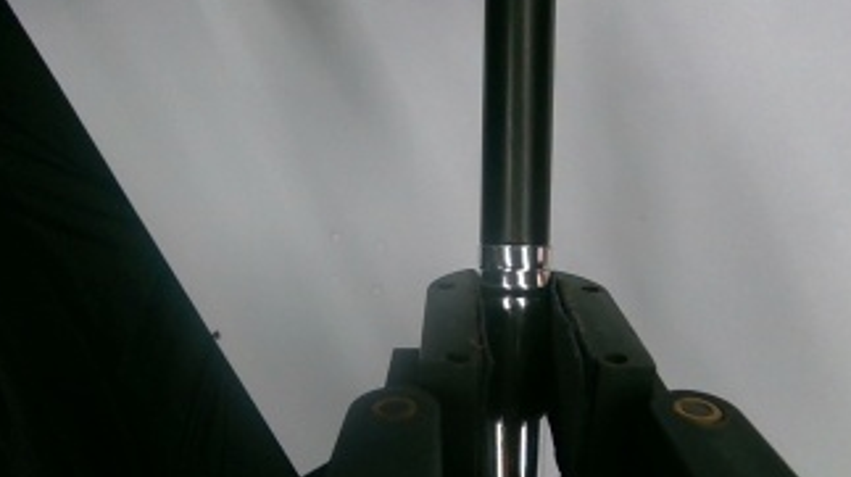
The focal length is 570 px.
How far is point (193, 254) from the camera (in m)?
0.197
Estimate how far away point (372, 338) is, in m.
0.199
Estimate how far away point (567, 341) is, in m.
0.082
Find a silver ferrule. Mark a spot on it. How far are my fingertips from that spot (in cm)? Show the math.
Where the fingertips would meet: pixel (507, 331), depth ≈ 11.2 cm
Silver ferrule: pixel (512, 264), depth ≈ 8.6 cm
Ahead = object depth - fingertip depth = 8.6 - 11.2 = -2.6 cm
Right of the fingertips ≈ -0.1 cm
Down from the fingertips ≈ -1.1 cm
Total distance = √(ahead² + right² + down²) = √((-2.6)² + (-0.1)² + (-1.1)²) = 2.8 cm
